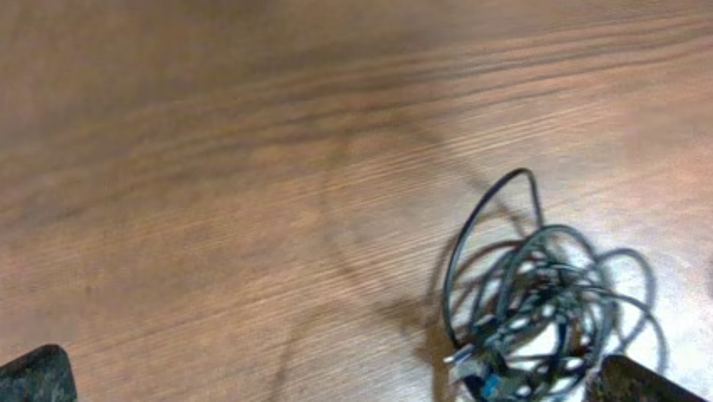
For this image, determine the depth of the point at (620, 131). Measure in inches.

13.8

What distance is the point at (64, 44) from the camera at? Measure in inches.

9.4

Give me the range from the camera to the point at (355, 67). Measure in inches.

11.3

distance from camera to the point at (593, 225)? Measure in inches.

13.5

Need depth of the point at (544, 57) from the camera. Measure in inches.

13.0

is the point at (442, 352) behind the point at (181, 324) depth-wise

Yep.

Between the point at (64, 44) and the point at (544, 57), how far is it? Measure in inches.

10.4

